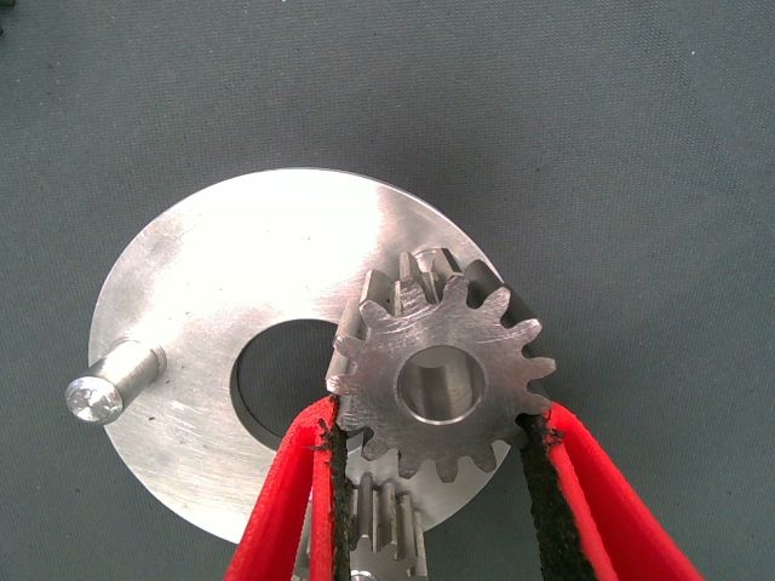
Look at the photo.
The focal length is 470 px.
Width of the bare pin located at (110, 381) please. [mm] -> 13 mm
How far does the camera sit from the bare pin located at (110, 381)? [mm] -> 118 mm
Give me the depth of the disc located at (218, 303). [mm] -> 136 mm
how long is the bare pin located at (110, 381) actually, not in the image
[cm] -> 2.6 cm
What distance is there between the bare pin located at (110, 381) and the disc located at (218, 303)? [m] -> 0.034 m
